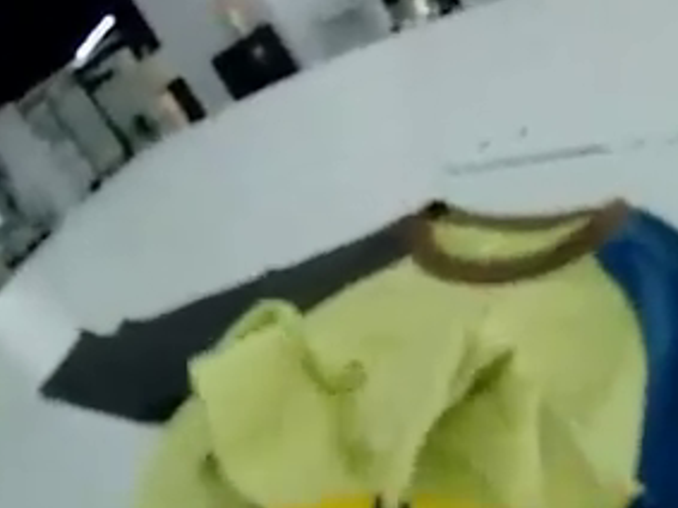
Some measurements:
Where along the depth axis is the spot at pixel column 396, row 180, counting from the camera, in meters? 0.424
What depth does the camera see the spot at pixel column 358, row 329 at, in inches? 11.2
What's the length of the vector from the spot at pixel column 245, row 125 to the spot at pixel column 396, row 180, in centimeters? 65.8
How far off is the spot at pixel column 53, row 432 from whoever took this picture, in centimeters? 39.9
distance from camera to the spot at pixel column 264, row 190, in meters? 0.588
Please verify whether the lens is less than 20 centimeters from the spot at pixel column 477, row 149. No
